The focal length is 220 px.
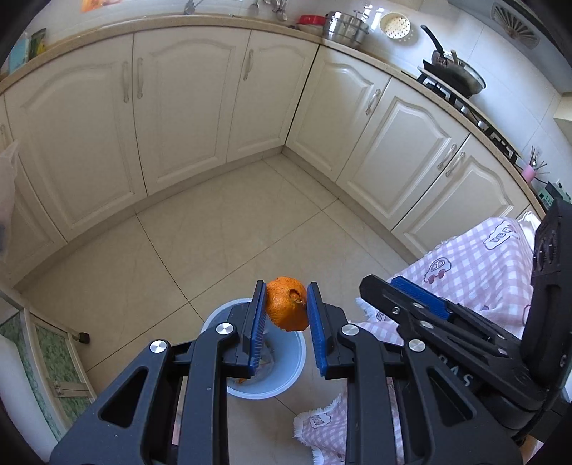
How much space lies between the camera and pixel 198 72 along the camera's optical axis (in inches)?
22.17

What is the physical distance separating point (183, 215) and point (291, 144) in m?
0.761

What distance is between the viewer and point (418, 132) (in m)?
0.740

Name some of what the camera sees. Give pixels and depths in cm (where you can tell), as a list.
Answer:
- tiled floor (250, 221): 97.5 cm
- orange peel (287, 304): 11.9 cm
- white trash bin (296, 361): 46.9 cm
- pink checked tablecloth (478, 264)

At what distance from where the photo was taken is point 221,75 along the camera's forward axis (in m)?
0.636

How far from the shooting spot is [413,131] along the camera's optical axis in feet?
2.477

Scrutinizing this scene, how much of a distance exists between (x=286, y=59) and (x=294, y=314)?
1038 millimetres

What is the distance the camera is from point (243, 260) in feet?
2.812

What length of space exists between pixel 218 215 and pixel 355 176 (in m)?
0.707

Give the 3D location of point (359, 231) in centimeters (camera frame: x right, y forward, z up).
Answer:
(39.4, 113.6, 0.5)

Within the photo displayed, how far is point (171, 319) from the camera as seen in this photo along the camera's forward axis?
640mm

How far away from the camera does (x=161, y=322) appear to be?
24.50 inches

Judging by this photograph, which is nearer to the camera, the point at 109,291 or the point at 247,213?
the point at 109,291

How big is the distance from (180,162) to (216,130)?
0.207 meters

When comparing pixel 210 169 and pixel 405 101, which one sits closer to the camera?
pixel 405 101

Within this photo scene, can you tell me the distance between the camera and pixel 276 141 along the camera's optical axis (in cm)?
121.6

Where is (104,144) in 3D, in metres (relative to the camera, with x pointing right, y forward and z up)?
(-0.585, 0.492, 0.285)

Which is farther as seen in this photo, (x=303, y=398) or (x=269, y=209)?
(x=269, y=209)
